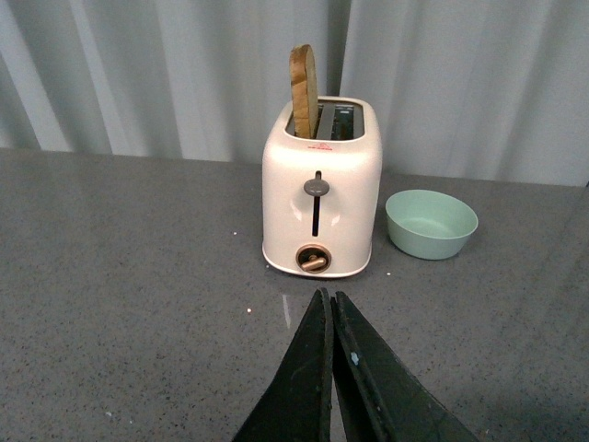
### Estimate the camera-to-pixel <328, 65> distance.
59.2 cm

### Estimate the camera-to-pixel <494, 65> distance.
56.5 cm

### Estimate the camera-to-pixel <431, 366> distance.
34.4 cm

